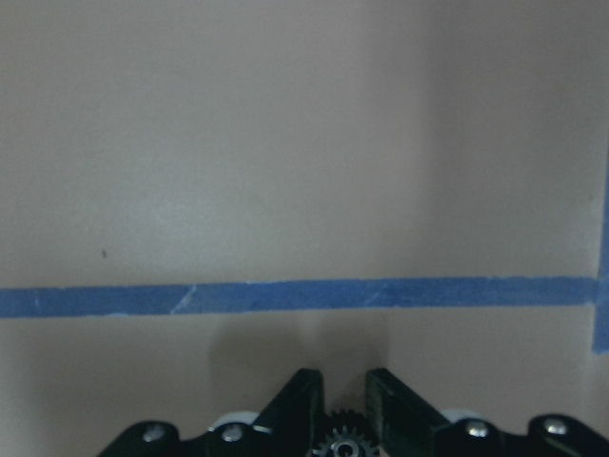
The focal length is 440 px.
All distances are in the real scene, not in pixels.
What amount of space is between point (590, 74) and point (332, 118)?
0.083 meters

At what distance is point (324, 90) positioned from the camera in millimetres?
139

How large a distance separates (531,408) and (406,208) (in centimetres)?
8.6

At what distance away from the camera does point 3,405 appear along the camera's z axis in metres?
0.152

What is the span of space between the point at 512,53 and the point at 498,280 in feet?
0.240

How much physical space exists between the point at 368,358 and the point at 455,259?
0.045 meters

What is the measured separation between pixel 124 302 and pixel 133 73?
7.4 centimetres

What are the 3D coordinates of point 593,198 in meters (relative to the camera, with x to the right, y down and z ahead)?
(0.094, -0.010, 0.145)

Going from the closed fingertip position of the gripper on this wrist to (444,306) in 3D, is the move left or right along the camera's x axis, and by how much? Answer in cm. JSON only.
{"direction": "right", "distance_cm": 3.4}

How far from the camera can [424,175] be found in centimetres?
14.3

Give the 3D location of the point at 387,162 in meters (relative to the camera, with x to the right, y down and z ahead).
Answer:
(0.026, -0.021, 0.142)

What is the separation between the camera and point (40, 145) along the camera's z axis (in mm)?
140

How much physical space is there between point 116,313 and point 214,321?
3.3 cm

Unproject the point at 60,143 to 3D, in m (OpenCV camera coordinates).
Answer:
(-0.079, -0.027, 0.140)

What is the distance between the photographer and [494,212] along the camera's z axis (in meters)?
0.145

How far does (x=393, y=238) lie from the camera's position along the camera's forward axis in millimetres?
146

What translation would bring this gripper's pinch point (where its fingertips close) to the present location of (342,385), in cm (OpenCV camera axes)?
(0.0, -0.4, -0.7)

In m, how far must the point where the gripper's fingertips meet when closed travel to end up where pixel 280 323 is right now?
0.036

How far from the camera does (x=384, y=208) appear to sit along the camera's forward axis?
0.144 metres

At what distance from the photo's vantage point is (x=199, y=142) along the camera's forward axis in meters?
0.140

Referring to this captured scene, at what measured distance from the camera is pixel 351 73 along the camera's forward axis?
13.8 centimetres
